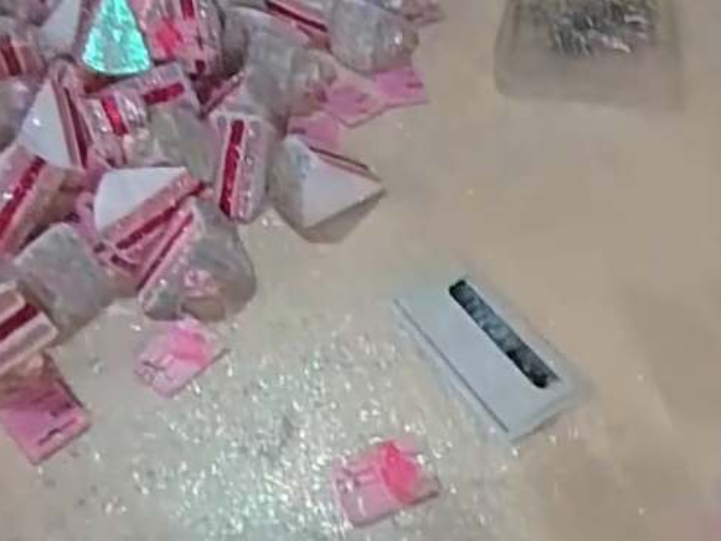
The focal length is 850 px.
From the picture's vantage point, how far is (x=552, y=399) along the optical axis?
0.603 metres

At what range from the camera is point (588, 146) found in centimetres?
84.6

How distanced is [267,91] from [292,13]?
14.7 centimetres

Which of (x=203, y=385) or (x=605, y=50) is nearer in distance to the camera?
(x=203, y=385)

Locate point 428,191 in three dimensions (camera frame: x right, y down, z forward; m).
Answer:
(0.067, -0.078, 0.848)

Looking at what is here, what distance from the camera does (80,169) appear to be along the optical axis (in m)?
0.789

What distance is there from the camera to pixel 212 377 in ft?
2.120

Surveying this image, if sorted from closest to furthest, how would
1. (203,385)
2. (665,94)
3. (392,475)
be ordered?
(392,475)
(203,385)
(665,94)

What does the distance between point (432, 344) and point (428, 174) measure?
0.837ft

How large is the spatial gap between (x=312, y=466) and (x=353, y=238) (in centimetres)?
23.1

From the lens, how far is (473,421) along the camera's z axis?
0.595m

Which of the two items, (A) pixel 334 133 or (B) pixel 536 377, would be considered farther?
(A) pixel 334 133

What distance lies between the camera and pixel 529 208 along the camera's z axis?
0.847 m

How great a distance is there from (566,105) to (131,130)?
0.419 metres

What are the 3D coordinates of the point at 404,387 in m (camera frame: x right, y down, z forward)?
(0.032, 0.085, 0.622)

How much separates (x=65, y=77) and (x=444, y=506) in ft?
1.825

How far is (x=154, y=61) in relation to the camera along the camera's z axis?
33.03 inches

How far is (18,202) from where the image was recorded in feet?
2.448

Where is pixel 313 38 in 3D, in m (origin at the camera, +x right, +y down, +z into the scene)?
(-0.052, -0.255, 0.946)

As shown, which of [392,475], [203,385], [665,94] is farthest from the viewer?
[665,94]

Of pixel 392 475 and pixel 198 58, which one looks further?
pixel 198 58

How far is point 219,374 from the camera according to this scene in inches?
25.48

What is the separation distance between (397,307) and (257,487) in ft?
0.595
